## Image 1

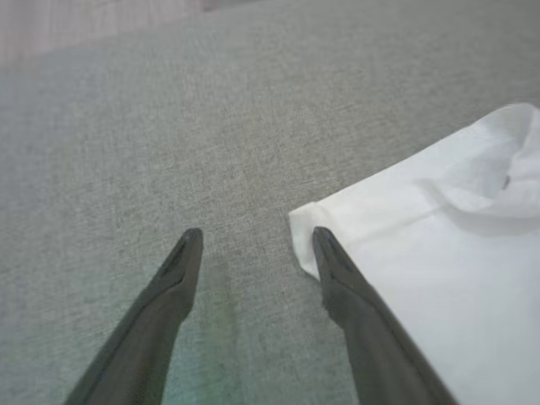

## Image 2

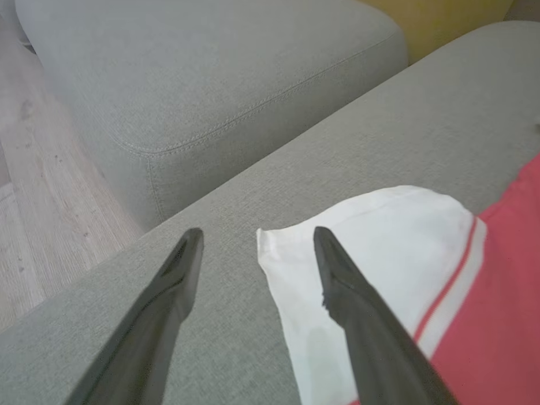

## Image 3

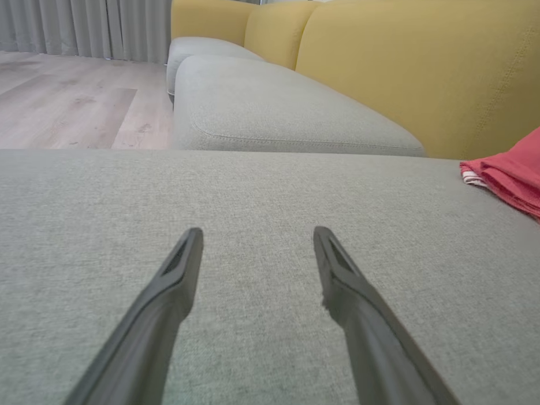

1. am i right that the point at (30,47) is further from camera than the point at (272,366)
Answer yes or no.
yes
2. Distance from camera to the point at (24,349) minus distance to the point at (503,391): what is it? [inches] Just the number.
-0.9
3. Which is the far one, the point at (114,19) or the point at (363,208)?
point at (114,19)
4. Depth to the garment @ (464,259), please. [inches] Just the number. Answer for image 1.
4.3
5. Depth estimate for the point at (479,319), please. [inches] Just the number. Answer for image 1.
4.0
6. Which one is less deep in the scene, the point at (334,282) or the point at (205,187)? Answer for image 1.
point at (334,282)
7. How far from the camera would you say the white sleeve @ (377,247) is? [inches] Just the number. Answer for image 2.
7.2
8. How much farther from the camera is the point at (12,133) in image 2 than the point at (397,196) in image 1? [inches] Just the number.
31.1
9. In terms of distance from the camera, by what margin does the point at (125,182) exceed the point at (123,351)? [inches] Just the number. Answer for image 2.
12.7
